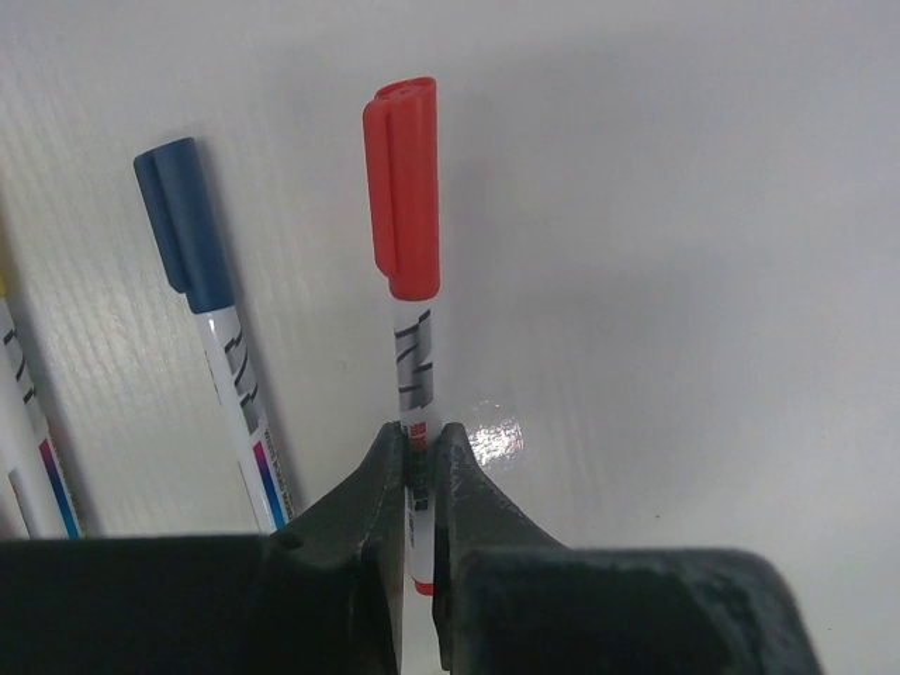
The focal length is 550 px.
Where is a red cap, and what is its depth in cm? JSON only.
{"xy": [401, 113], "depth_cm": 9.6}
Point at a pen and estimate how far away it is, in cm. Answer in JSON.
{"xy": [170, 175], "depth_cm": 12.5}
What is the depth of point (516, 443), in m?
0.170
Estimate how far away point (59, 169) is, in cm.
12.8
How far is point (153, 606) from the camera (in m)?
0.032
